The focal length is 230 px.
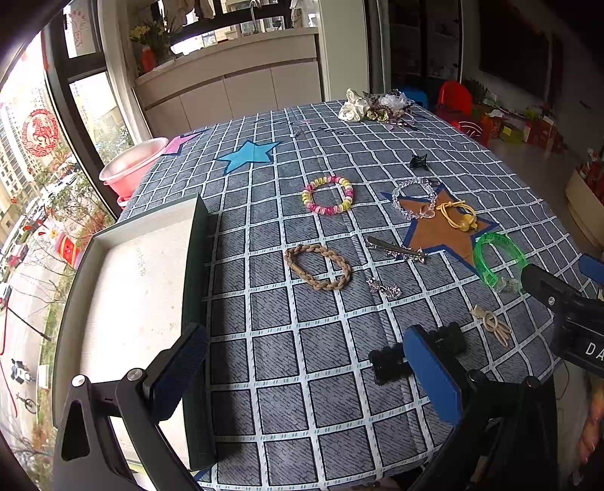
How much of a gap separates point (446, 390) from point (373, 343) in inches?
4.23

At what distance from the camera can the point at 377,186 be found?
285 millimetres

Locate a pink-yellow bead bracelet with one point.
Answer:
(328, 194)

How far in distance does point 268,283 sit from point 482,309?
0.20m

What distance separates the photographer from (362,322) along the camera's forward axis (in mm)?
178

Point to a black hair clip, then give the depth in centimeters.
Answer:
[389,364], 14.9 centimeters

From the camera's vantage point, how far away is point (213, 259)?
0.24 m

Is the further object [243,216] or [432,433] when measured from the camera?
[243,216]

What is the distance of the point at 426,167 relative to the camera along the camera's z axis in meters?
0.31

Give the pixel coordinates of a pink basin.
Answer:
(132, 168)

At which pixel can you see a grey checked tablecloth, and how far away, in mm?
[279,362], 166 mm

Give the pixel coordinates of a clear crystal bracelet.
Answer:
(413, 198)

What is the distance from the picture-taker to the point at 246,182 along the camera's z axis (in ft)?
1.07

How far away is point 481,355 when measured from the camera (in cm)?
14.3

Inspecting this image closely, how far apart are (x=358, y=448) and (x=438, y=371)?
10.5 centimetres

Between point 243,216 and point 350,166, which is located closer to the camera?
point 243,216

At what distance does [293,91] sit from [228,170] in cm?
120.7

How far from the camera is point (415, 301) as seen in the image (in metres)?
0.18

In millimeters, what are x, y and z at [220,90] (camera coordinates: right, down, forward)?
(-507, -1013, 1066)

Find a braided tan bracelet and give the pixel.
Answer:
(318, 266)

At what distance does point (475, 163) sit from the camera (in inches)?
12.68

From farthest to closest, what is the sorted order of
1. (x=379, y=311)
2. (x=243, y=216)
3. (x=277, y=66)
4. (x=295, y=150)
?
(x=277, y=66)
(x=295, y=150)
(x=243, y=216)
(x=379, y=311)

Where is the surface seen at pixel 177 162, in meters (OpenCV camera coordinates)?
(-0.280, -0.210, 0.427)
